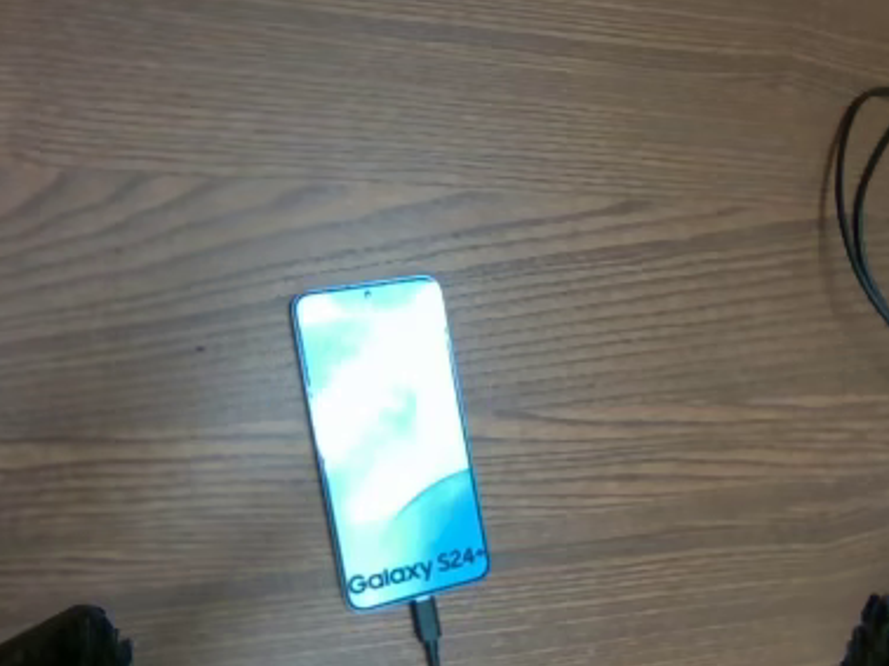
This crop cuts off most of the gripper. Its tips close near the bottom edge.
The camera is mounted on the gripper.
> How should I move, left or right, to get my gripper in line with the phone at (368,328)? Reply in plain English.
Left, that's it.
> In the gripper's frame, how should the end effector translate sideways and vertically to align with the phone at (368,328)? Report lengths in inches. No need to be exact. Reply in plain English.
It's 2 in left and 3 in down.
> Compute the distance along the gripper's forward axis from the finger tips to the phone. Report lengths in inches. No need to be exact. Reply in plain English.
11 in or so.
